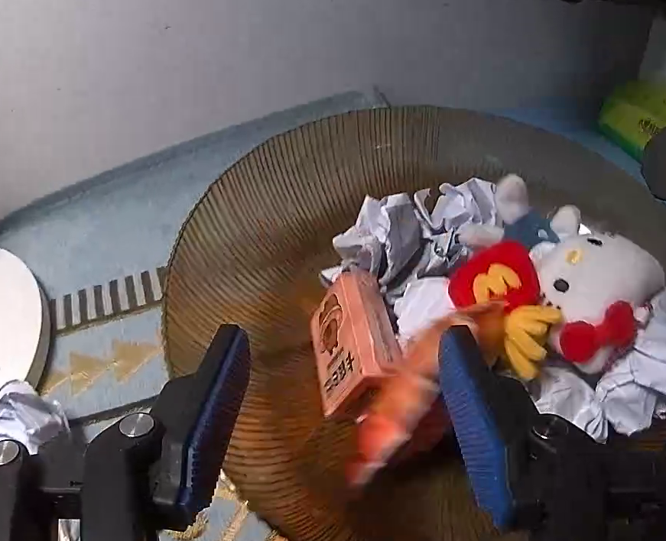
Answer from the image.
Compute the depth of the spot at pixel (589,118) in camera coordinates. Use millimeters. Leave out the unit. 450
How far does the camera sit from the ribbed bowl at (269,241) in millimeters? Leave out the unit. 250
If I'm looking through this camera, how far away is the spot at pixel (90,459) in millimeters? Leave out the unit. 70
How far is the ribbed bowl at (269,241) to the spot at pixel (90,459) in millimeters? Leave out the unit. 187
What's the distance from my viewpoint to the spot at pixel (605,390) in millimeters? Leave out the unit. 167
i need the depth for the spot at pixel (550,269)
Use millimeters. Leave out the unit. 189
